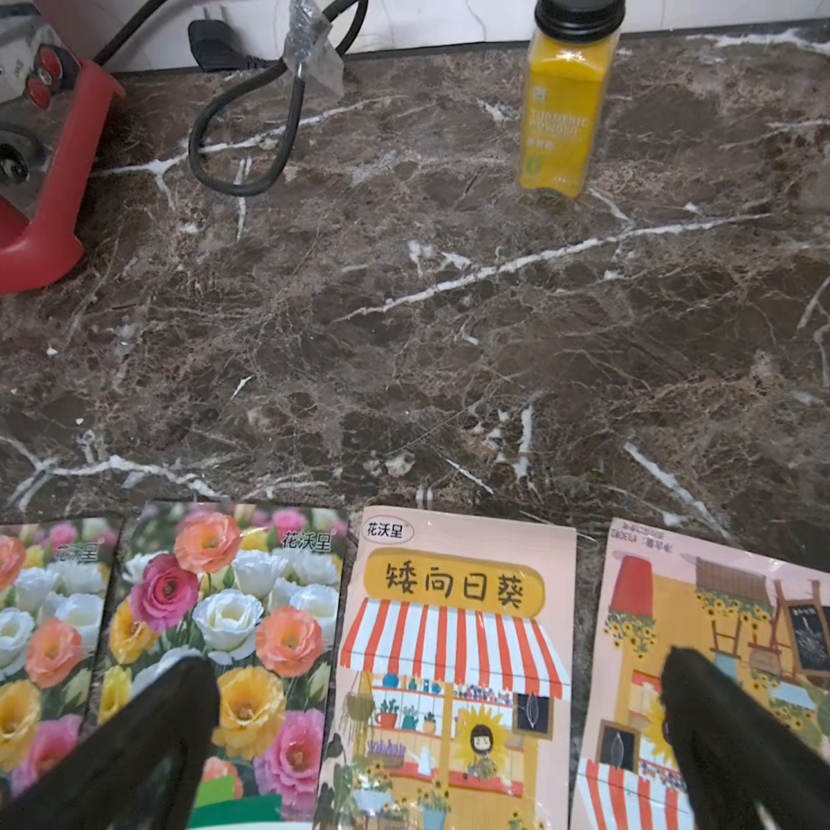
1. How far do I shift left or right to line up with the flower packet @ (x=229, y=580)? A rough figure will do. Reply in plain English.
In the left-right direction, the flower packet @ (x=229, y=580) is displaced from the claw by 110 mm to the left.
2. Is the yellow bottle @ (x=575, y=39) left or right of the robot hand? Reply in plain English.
From the hand's current position, the yellow bottle is to the right.
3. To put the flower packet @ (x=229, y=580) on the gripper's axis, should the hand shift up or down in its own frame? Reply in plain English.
In the end effector's frame, the vertical direction toward the flower packet @ (x=229, y=580) is down.
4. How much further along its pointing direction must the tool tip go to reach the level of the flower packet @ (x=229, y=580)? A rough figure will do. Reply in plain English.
The forward distance from the fingertips along the tool axis to the flower packet @ (x=229, y=580) is 118 mm.
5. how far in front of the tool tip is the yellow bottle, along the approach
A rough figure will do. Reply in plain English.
Ignoring sideways offset, the yellow bottle is ahead of the fingertips along the tool axis by 210 mm.
